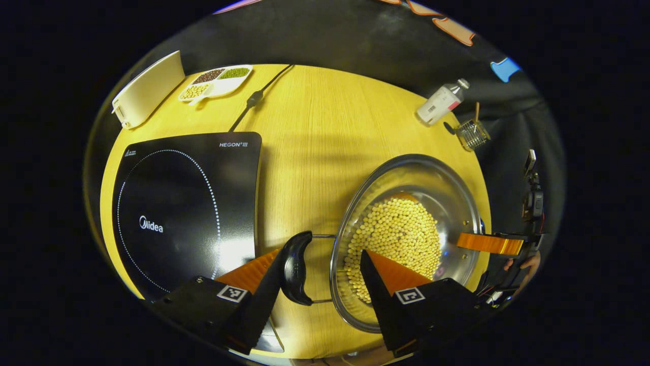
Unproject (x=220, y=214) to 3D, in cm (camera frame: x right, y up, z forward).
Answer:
(-9.7, -3.0, 12.7)

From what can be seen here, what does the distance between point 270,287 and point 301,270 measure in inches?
1.27

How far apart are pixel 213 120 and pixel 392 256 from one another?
360mm

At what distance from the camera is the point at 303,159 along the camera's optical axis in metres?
0.21

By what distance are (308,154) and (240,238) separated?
0.15 metres

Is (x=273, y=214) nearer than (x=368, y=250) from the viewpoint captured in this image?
No

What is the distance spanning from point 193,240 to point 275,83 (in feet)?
1.10

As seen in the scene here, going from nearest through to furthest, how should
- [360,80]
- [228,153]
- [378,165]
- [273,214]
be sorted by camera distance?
1. [228,153]
2. [273,214]
3. [378,165]
4. [360,80]

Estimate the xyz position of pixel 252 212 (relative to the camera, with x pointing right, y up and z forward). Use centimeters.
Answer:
(-6.5, -2.7, 13.6)

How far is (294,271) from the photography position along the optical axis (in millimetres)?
106

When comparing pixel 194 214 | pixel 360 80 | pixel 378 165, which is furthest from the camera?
pixel 360 80

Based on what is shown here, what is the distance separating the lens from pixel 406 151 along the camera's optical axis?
26.9 cm

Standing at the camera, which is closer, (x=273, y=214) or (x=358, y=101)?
(x=273, y=214)

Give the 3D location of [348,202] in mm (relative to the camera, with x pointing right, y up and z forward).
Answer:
(31, -23, 209)

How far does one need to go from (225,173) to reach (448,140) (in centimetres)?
50.2

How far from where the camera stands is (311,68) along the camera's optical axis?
302 mm

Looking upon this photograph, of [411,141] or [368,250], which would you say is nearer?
[368,250]

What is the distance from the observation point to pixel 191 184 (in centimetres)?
12.6

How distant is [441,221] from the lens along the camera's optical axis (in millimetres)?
206

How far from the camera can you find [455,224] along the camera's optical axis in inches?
7.57

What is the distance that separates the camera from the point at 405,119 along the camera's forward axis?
0.31 meters

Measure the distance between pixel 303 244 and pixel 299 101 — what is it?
0.26 metres

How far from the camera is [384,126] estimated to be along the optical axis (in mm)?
277
